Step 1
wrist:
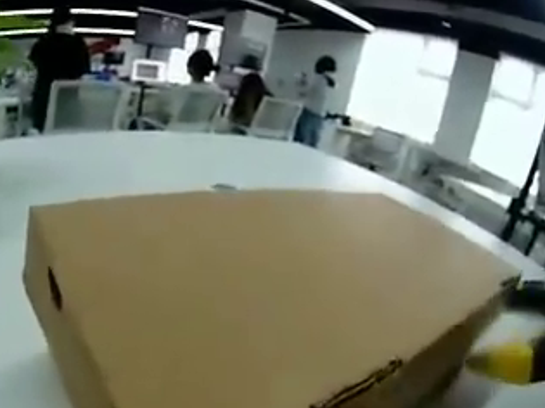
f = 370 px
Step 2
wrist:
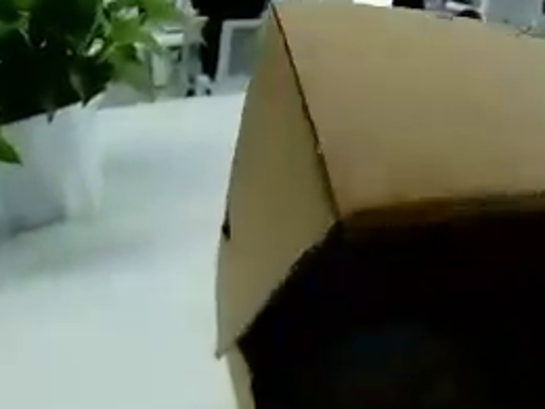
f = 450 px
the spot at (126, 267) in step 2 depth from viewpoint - 38 cm
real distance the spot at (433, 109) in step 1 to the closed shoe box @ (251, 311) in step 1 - 517 cm
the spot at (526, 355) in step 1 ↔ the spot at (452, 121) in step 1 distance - 494 cm
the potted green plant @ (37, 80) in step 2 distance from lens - 38 cm
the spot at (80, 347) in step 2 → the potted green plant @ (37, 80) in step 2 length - 26 cm
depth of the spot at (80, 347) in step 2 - 29 cm
